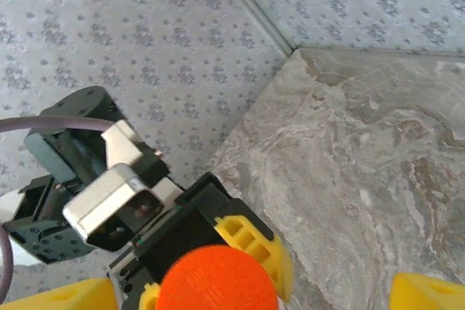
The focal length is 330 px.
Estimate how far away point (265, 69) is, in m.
0.905
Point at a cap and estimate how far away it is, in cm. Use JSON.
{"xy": [218, 306], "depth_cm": 13.4}
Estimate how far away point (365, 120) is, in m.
0.566
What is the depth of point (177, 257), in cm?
23.4
